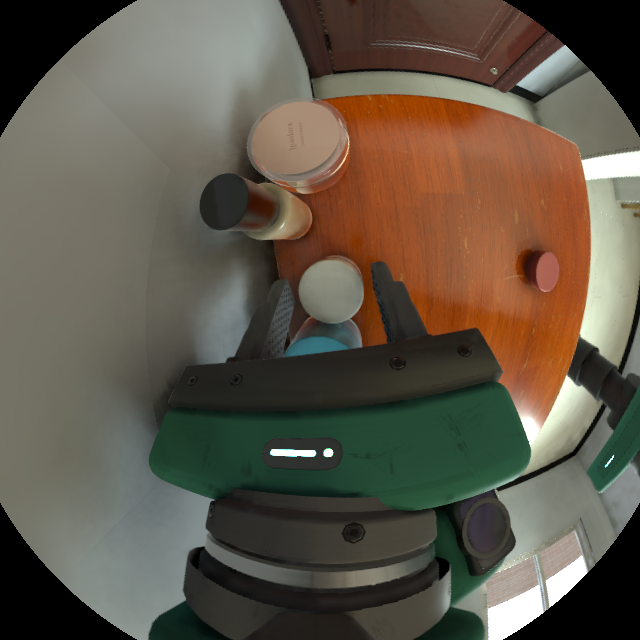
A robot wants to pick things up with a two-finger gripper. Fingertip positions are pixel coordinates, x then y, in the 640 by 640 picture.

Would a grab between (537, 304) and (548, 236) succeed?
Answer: Yes

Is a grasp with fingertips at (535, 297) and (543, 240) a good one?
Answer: Yes

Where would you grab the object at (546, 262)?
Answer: [[534, 297], [542, 240]]

